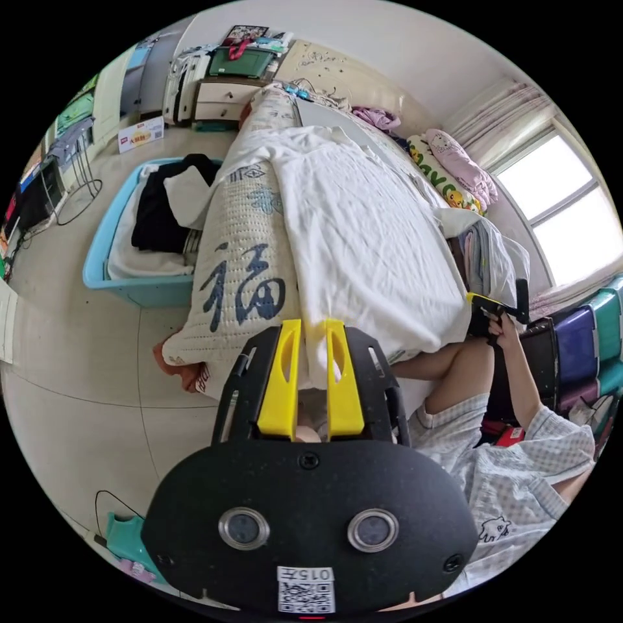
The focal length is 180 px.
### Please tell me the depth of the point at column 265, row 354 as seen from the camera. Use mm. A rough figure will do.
roughly 92 millimeters

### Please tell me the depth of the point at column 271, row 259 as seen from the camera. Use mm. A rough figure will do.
roughly 206 millimeters

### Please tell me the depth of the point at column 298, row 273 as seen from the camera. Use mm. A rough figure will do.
roughly 203 millimeters

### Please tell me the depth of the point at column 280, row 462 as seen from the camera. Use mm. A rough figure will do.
roughly 45 millimeters

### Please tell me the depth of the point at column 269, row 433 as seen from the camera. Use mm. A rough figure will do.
roughly 60 millimeters

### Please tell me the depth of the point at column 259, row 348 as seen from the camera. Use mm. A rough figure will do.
roughly 96 millimeters

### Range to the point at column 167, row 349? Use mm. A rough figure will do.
roughly 202 millimeters

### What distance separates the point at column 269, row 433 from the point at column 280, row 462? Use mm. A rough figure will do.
roughly 17 millimeters

